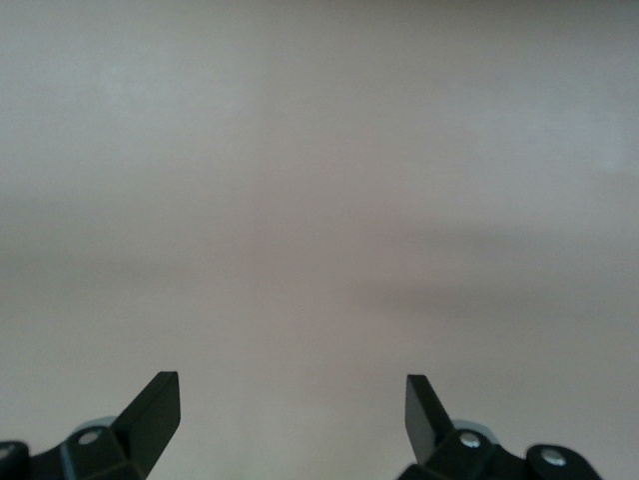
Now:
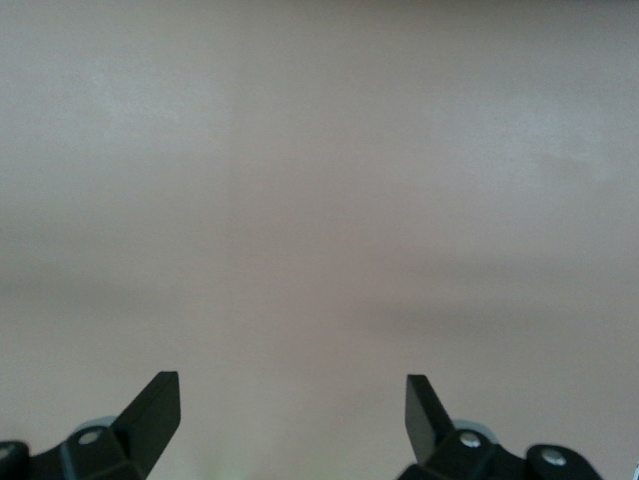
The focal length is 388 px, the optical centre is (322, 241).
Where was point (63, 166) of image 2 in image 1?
[79, 183]
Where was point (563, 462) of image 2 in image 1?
on the gripper
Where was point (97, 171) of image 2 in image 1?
[114, 188]
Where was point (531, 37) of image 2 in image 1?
[596, 39]
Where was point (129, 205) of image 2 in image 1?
[148, 224]
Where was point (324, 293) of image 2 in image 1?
[356, 318]
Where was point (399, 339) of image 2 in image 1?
[434, 366]
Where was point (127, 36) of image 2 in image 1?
[145, 42]
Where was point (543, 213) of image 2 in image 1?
[597, 235]
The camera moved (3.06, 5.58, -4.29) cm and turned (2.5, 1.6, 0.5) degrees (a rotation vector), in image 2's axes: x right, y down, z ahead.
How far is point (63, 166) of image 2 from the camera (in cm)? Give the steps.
In image 1: (79, 183)
Lens distortion: small
Without the rotation = (79, 183) rotated by (-2.5, -1.6, -0.5) degrees = (65, 202)
Disparity in y = 202 − 166 = 36 px
Pixels from centre = 202 − 241 = -39 px
Depth = (focal length × move down − pixels from centre × move ahead) ÷ disparity = (388 × 5.58 − (-39) × (-4.29)) ÷ 36 = (2165.04 − 167.31) ÷ 36 = 1997.73 ÷ 36 = 55.5 cm
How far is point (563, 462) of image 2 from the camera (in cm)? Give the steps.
In image 1: it moves with the camera, so can't triangulate
Estimated depth ≈ 9.2 cm
